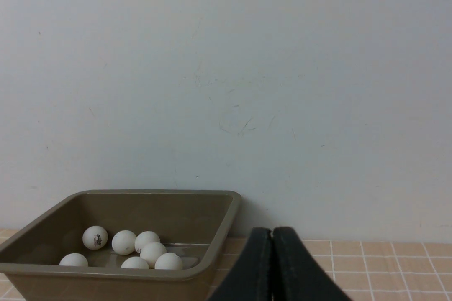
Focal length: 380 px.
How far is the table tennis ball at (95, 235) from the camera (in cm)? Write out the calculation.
Actual span ≈ 3.9 cm
Edges: (95, 225), (95, 249)
Span in pixels = 249 - 225 = 24 px
Depth = focal length * actual span / span in pixels = 380 * 3.9 / 24 = 61.8 cm
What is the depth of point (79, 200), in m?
0.658
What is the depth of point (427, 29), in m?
0.504
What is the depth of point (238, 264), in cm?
9.2
